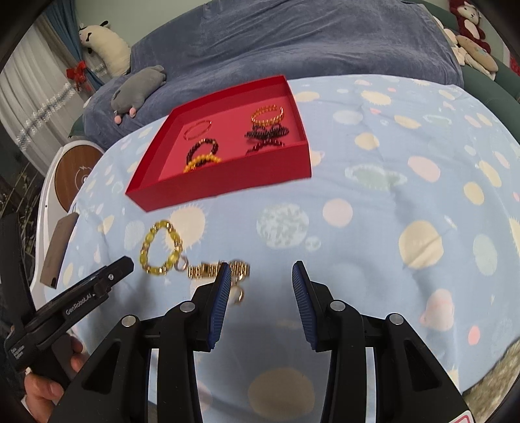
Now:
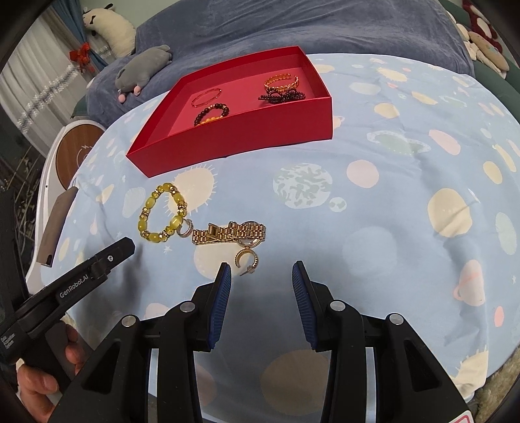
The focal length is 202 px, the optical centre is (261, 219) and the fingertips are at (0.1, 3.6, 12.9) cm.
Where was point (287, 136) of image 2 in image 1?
[270, 177]
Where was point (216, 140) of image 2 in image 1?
[206, 183]
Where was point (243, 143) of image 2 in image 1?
[230, 185]
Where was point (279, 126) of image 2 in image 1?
[261, 170]
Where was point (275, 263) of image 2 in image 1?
[258, 297]
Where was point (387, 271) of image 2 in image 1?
[356, 302]
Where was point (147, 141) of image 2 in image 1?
[142, 180]
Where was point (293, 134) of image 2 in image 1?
[275, 176]
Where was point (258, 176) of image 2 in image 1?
[243, 218]
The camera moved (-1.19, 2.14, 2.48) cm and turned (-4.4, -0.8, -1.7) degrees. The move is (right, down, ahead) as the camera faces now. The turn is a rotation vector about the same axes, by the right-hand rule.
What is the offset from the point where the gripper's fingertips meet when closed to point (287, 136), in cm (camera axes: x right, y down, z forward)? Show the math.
Same point in image 1: (270, 177)
Lens distortion: too large to triangulate
Depth ≈ 18.8 cm
Right of the camera ≈ 2.7 cm
Down from the camera ≈ -8.2 cm
From the fingertips = (right, down, depth) - fingertips = (2.7, -8.2, 18.8) - (0.1, 3.6, 12.9) = (2.6, -11.8, 5.9) cm
Between the fingers? no
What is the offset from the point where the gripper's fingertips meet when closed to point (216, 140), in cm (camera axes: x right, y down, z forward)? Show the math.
Same point in image 1: (206, 183)
Lens distortion: too large to triangulate
Depth ≈ 19.3 cm
Right of the camera ≈ -4.5 cm
Down from the camera ≈ -8.1 cm
From the fingertips = (right, down, depth) - fingertips = (-4.5, -8.1, 19.3) - (0.1, 3.6, 12.9) = (-4.6, -11.7, 6.4) cm
Between the fingers? no
